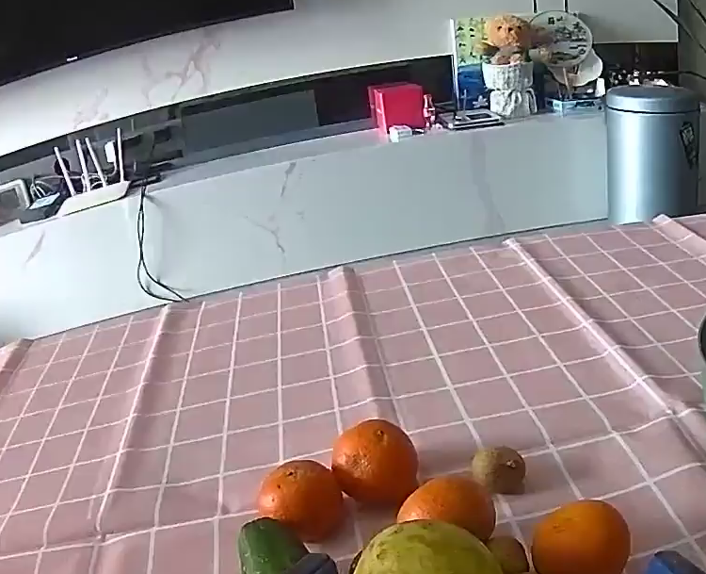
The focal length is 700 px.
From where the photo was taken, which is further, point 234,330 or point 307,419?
point 234,330

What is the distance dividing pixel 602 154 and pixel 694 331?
150.9 cm

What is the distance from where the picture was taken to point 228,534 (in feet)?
1.181

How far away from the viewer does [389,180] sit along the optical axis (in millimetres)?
1828

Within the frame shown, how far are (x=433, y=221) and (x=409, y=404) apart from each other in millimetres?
1460

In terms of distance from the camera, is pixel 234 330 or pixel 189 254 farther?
pixel 189 254

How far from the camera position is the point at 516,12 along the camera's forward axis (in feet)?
6.380

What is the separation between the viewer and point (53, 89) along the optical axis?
185.5 centimetres

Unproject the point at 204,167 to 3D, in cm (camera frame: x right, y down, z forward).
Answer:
(-40.9, -33.0, 188.1)

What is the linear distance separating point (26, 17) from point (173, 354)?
1.544 metres

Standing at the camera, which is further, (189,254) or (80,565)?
(189,254)

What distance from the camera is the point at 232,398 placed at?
0.502 meters

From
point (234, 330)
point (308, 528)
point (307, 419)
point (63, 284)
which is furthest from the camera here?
point (63, 284)

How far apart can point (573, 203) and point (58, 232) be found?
139.7 centimetres

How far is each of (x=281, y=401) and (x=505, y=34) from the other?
1676mm

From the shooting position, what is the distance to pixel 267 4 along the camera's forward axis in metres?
1.767

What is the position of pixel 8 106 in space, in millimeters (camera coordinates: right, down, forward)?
(-1026, -554, 1847)

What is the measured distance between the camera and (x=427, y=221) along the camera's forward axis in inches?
73.86

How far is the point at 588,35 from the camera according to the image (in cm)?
192.3

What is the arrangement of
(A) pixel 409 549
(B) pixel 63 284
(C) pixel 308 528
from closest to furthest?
1. (A) pixel 409 549
2. (C) pixel 308 528
3. (B) pixel 63 284

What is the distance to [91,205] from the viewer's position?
1.758 metres

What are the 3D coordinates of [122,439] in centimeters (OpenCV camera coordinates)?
(-16.6, 10.1, 47.4)

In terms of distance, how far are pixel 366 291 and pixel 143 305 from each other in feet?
4.401
